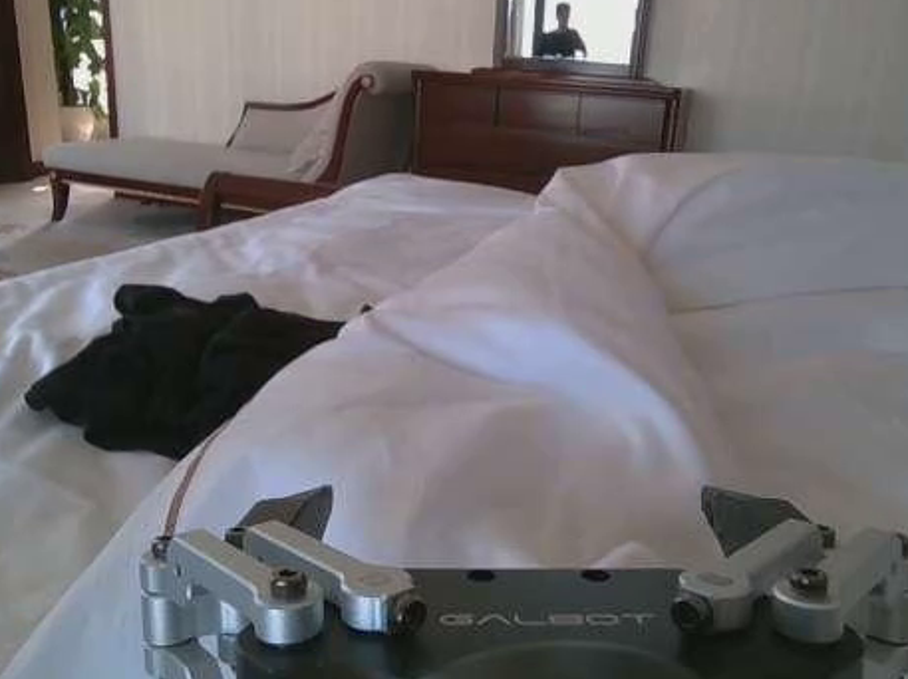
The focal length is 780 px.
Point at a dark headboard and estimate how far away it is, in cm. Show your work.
Position in the image: (493, 128)
Endpoints: (415, 125), (681, 139)
Apparent size = √((681 − 415)² + (139 − 125)²) = 266 px
Physical size ≈ 115.2 cm
Distance = focal length × physical size / apparent size = 780 × 115.2 / 266 = 337.8 cm
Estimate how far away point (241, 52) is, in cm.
419.5
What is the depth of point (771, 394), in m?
0.47
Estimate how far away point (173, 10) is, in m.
4.25
